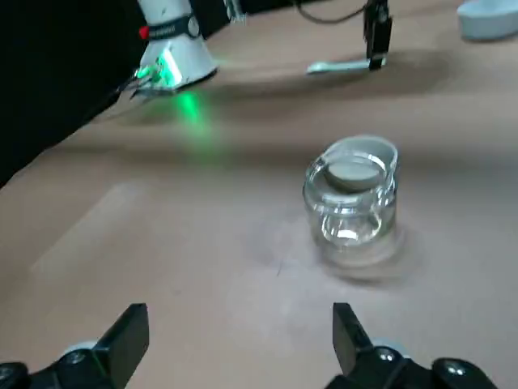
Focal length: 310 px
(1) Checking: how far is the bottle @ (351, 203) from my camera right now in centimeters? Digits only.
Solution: 28.3
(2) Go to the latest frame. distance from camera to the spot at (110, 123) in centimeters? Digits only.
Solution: 73.7
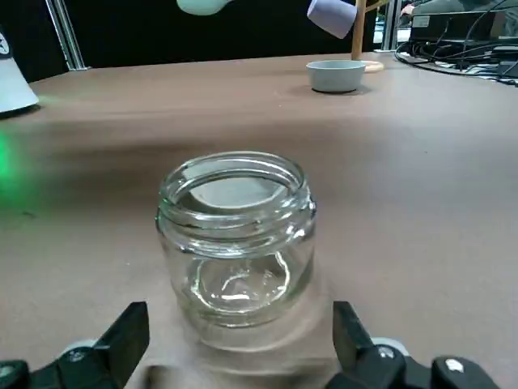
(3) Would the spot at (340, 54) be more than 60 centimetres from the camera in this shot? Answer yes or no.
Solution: yes
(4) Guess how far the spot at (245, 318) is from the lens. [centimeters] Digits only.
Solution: 16.8
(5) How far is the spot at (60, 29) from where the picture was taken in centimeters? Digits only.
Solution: 105.2
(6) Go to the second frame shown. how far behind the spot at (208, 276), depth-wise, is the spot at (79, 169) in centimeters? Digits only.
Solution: 17.2
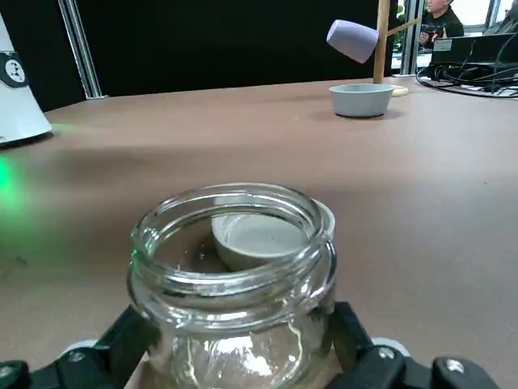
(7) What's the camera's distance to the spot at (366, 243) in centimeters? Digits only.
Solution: 21.8
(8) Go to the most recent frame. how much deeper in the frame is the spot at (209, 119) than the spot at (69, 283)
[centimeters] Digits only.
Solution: 44.3
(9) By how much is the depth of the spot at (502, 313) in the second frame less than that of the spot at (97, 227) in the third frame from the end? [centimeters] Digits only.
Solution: 26.8
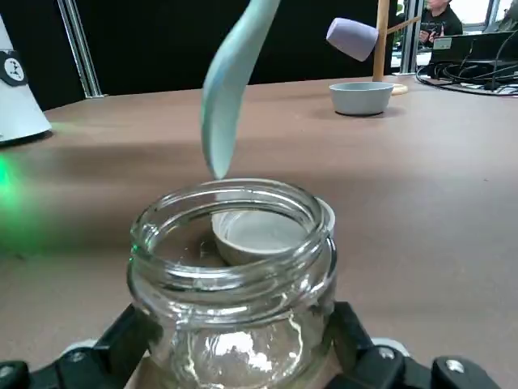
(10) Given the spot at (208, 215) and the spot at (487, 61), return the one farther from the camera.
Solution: spot at (487, 61)
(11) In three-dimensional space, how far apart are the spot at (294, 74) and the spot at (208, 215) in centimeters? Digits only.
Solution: 103.0
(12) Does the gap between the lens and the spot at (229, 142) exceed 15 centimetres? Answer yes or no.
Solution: yes
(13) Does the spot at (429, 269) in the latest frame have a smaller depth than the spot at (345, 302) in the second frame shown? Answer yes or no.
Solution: no
